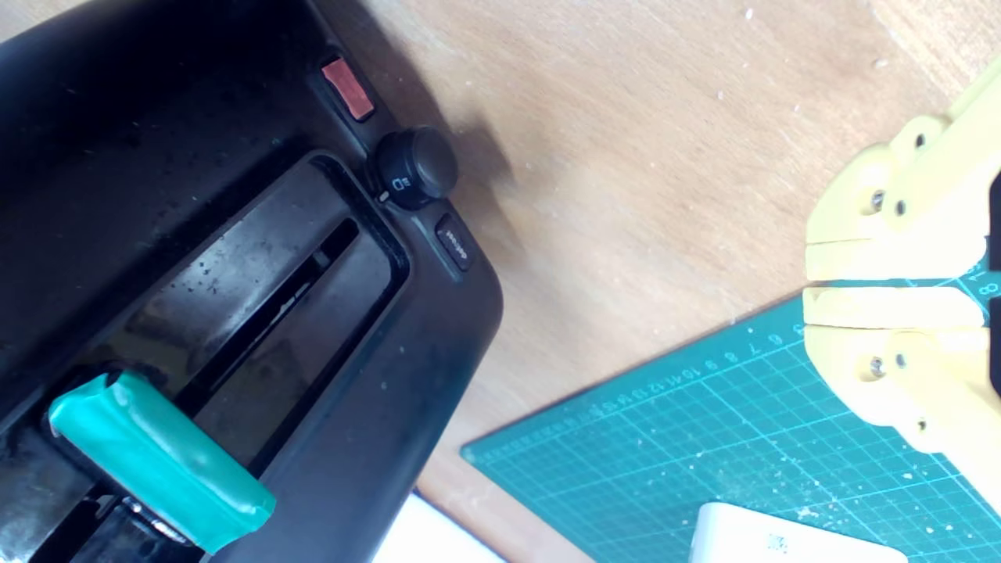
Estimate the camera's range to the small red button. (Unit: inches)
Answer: 10.3
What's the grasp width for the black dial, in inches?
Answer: 1.5
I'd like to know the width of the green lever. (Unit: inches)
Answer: 1.1
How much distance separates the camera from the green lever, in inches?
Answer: 6.2
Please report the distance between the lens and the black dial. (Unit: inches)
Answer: 10.2
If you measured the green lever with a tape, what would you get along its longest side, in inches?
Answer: 2.5
